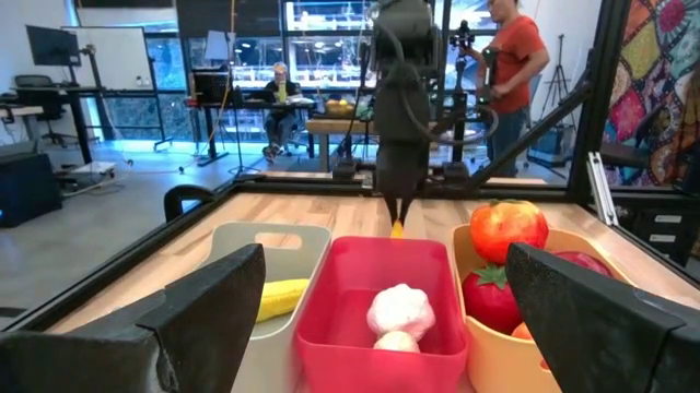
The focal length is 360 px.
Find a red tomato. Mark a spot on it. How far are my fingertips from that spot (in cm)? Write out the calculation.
Where the fingertips would meet: at (386, 262), depth ≈ 11.0 cm
Red tomato: at (509, 222), depth ≈ 33.6 cm
Forward = object depth − fingertip depth = 33.6 − 11.0 = 22.6 cm
Right of the fingertips ≈ 13.8 cm
Down from the fingertips ≈ 0.2 cm
Distance = √(forward² + right² + down²) = √(22.6² + 13.8² + 0.2²) = 26.5 cm
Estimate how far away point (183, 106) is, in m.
4.128
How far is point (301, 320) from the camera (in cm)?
26.8
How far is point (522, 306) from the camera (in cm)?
9.8
